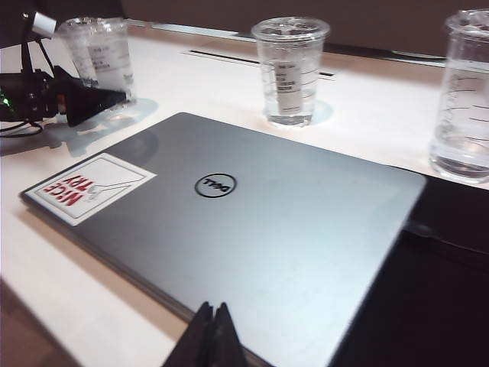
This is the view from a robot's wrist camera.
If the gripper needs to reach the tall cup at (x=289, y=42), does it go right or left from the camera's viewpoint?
right
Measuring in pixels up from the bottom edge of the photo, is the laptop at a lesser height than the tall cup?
yes
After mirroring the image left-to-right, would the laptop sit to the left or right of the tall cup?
right
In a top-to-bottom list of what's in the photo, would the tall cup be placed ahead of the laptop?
yes
